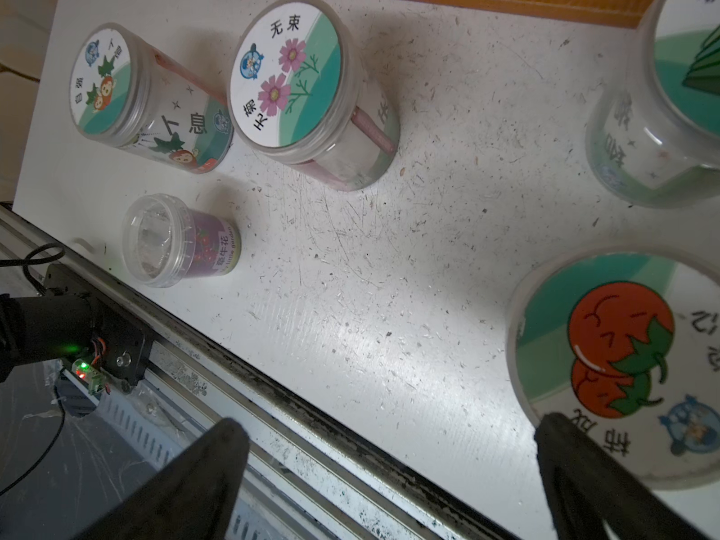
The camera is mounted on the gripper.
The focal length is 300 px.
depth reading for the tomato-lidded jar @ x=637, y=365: 10.1 centimeters
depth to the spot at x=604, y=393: 10.5 centimeters
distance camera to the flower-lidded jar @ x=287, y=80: 17.1 centimeters
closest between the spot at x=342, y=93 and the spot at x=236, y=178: The spot at x=342, y=93
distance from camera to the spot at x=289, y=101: 17.1 centimeters
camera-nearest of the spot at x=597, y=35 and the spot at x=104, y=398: The spot at x=597, y=35
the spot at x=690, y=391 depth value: 9.5 centimeters
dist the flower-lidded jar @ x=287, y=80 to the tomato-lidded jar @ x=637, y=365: 20.4 centimeters
